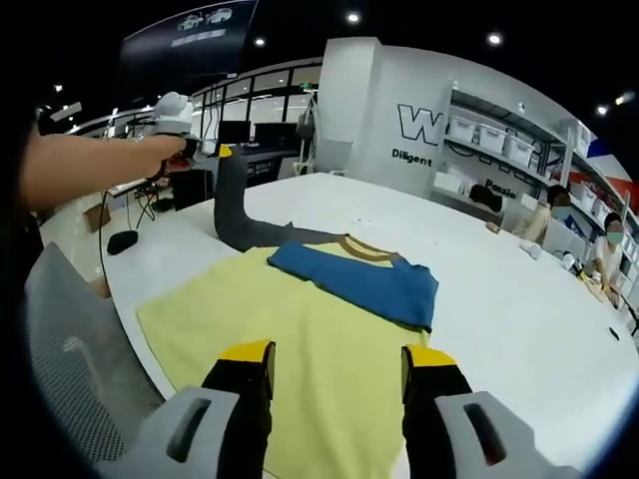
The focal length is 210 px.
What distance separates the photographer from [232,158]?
1.143 ft

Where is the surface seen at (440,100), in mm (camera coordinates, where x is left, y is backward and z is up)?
(-1323, -1825, 1831)

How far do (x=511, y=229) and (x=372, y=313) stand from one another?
210.2 centimetres

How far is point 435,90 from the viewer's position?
1.789m

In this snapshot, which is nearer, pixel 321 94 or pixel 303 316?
pixel 303 316

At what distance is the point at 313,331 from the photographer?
24.9 centimetres

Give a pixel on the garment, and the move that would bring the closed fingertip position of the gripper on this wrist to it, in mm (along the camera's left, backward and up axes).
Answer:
(300, 329), offset (51, -121, -44)

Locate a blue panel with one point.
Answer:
(364, 284)

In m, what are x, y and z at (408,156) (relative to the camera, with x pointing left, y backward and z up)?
(-0.962, -2.333, 1.183)

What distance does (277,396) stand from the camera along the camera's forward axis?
0.550ft

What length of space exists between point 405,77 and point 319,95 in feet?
3.752

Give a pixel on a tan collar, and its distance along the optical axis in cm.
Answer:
(364, 249), 44.3 cm

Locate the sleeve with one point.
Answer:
(235,205)

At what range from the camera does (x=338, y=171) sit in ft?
7.610

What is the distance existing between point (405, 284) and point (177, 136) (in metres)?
0.455

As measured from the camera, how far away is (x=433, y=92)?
181.3cm

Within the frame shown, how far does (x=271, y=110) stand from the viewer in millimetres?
3245

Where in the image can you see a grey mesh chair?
[70,349]

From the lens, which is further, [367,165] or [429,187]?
[367,165]

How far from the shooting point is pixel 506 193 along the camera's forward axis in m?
1.894

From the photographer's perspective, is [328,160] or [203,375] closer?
[203,375]

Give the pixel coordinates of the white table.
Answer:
(519, 309)

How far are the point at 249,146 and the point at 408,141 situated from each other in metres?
2.174
